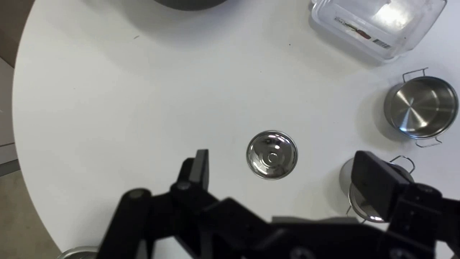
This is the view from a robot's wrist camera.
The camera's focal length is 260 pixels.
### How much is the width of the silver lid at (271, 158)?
about 9.5 cm

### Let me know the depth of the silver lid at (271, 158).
about 49.4 cm

